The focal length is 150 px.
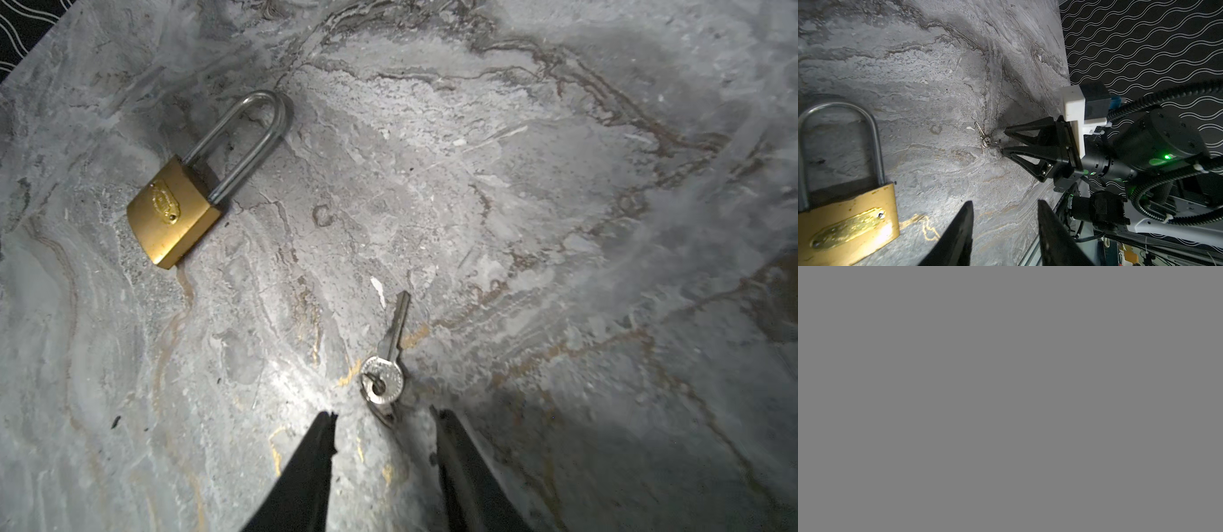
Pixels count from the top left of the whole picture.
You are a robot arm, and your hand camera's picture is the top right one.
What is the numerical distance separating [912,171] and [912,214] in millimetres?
40

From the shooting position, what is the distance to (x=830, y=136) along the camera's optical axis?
4.55 inches

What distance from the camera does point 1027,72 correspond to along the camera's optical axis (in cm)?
37.5

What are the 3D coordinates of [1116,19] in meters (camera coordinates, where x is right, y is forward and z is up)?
(0.440, 0.592, 0.391)

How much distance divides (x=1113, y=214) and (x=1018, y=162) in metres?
0.32

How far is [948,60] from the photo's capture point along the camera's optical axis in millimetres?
203

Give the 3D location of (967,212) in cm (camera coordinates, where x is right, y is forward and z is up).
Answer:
(-2.2, 8.1, -4.5)

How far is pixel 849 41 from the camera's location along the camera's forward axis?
129mm

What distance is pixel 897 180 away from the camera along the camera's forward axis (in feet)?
0.48

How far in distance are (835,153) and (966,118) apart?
0.423 ft

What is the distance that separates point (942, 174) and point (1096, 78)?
2.336ft

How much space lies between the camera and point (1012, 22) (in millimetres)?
345

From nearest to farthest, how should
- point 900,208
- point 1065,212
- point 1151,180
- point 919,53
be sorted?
point 900,208 → point 919,53 → point 1151,180 → point 1065,212

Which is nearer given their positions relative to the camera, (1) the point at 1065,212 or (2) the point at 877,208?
(2) the point at 877,208

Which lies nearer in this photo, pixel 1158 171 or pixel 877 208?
pixel 877 208

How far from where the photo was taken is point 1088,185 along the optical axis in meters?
0.71

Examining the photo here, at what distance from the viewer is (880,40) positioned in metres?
0.15
